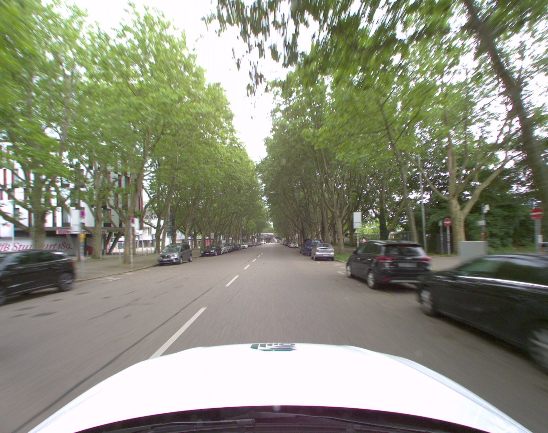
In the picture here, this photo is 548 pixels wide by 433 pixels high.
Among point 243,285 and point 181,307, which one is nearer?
point 181,307

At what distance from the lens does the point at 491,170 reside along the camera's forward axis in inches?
1279

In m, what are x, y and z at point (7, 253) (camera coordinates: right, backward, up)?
(-3.83, -3.81, -0.53)

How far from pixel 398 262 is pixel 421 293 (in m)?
2.28

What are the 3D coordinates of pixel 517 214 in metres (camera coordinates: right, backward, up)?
(18.32, -21.09, 0.09)

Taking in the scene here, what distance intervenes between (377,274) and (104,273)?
16.2 meters

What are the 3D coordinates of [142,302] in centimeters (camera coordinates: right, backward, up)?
(-348, -697, -224)

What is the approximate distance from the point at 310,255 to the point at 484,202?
1563 cm

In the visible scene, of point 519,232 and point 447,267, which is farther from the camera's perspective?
point 519,232

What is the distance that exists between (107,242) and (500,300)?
207 ft

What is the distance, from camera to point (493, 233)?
71.1 feet

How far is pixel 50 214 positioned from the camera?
20.9 meters

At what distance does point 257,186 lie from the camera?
5334cm

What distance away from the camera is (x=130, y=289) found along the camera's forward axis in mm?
9504

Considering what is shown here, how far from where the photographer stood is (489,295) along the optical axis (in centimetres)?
400

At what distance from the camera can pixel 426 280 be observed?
226 inches

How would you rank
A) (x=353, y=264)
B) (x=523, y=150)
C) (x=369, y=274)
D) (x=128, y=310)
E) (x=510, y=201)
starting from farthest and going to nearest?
1. (x=510, y=201)
2. (x=353, y=264)
3. (x=369, y=274)
4. (x=523, y=150)
5. (x=128, y=310)

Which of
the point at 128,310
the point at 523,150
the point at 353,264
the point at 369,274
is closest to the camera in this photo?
the point at 128,310

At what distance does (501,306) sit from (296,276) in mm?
8401

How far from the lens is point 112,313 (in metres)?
5.96

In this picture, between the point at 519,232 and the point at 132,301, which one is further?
the point at 519,232

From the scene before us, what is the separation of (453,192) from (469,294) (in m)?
19.8

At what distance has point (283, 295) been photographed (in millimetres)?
7586
